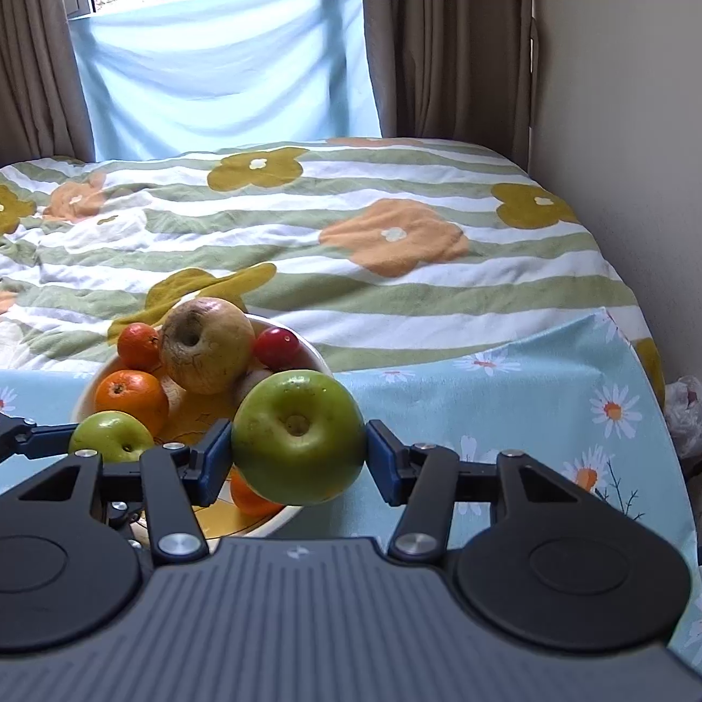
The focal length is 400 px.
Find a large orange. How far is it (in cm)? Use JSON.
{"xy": [136, 393], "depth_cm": 26.1}
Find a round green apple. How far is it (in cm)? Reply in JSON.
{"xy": [298, 442], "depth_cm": 11.7}
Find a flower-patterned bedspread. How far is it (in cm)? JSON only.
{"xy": [395, 252], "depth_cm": 70.1}
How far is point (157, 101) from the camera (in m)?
1.283
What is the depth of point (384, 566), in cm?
5.2
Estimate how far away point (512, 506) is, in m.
0.064
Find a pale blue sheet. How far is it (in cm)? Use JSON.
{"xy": [182, 76], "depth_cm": 122.1}
